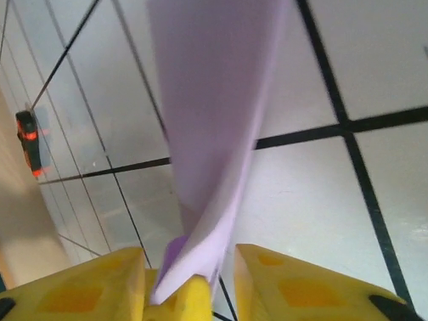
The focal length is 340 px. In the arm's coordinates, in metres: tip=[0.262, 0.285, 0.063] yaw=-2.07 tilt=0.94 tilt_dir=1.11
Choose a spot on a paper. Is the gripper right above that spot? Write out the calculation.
Paper: at (219, 110)
Spot straight below the gripper: (300, 195)
Error right in the image ≈ -0.042 m
Error up in the image ≈ 0.019 m
Image right, in the arm's axes = (cos(yaw), sin(yaw)) = (cos(-2.07), sin(-2.07)) = (-0.479, -0.878)
Image up, in the arm's axes = (-sin(yaw), cos(yaw)) = (0.878, -0.479)
Move = error right × image right + error up × image up = -0.042 × (-0.479, -0.878) + 0.019 × (0.878, -0.479) = (0.037, 0.028) m
New position = tip + move = (0.262, 0.285) + (0.037, 0.028) = (0.299, 0.313) m
Length of the move = √(0.037² + 0.028²) = 0.046 m
Lined up (within 0.02 m)? 0.046 ≥ 0.02, so no
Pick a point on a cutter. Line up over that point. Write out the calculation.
Cutter: at (29, 143)
Spot straight below the gripper: (300, 195)
Error right in the image ≈ -0.402 m
Error up in the image ≈ -0.142 m, after correcting for the viewing angle (in raw pixels, the point is above the landing spot)
Image right, in the arm's axes = (cos(yaw), sin(yaw)) = (cos(-2.07), sin(-2.07)) = (-0.479, -0.878)
Image up, in the arm's axes = (-sin(yaw), cos(yaw)) = (0.878, -0.479)
Move = error right × image right + error up × image up = -0.402 × (-0.479, -0.878) + (-0.142) × (0.878, -0.479) = (0.068, 0.421) m
New position = tip + move = (0.262, 0.285) + (0.068, 0.421) = (0.330, 0.706) m
Length of the move = √(0.068² + 0.421²) = 0.426 m
Lined up before moving (within 0.02 m)? 0.426 ≥ 0.02, so no
